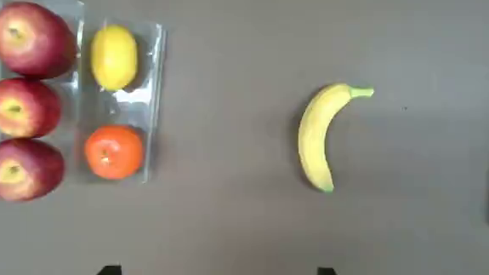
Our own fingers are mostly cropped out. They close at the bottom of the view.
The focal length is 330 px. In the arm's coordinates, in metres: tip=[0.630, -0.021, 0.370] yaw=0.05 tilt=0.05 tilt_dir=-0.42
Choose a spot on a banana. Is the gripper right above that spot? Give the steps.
Banana: pixel (334, 96)
Where the gripper would land: (226, 161)
Error right in the picture ≈ 0.159 m
Error up in the picture ≈ 0.098 m
Picture right, in the arm's axes = (cos(yaw), sin(yaw)) = (cos(0.05), sin(0.05)) = (0.999, 0.050)
Picture up, in the arm's axes = (-sin(yaw), cos(yaw)) = (-0.050, 0.999)
Move = error right × picture right + error up × picture up = 0.159 × (0.999, 0.050) + 0.098 × (-0.050, 0.999) = (0.154, 0.106) m
New position = tip + move = (0.630, -0.021) + (0.154, 0.106) = (0.784, 0.085) m
Distance to move = √(0.154² + 0.106²) = 0.187 m
Lined up (within 0.02 m)? 0.187 ≥ 0.02, so no
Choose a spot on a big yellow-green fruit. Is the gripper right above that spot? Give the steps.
Big yellow-green fruit: pixel (113, 44)
Where the gripper would land: (226, 161)
Error right in the picture ≈ -0.142 m
Error up in the picture ≈ 0.162 m
Picture right, in the arm's axes = (cos(yaw), sin(yaw)) = (cos(0.05), sin(0.05)) = (0.999, 0.050)
Picture up, in the arm's axes = (-sin(yaw), cos(yaw)) = (-0.050, 0.999)
Move = error right × picture right + error up × picture up = -0.142 × (0.999, 0.050) + 0.162 × (-0.050, 0.999) = (-0.150, 0.155) m
New position = tip + move = (0.630, -0.021) + (-0.150, 0.155) = (0.480, 0.134) m
Distance to move = √((-0.150)² + 0.155²) = 0.216 m
Lined up (within 0.02 m)? 0.216 ≥ 0.02, so no
